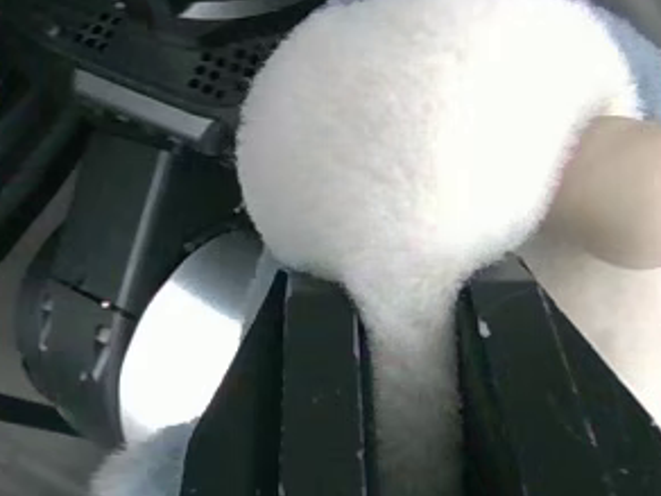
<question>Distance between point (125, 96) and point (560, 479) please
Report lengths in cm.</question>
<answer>Looks like 18.1 cm.</answer>
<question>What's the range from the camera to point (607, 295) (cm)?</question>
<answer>Point (607, 295) sits about 10.1 cm away.</answer>
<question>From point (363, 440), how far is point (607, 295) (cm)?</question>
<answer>roughly 4.3 cm</answer>
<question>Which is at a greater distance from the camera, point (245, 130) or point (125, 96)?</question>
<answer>Point (125, 96), it's more distant.</answer>
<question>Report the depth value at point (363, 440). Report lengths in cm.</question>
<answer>That's 6.9 cm.</answer>
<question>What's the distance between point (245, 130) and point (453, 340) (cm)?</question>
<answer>Approximately 2.9 cm.</answer>
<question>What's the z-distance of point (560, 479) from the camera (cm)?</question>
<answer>6.7 cm or so.</answer>
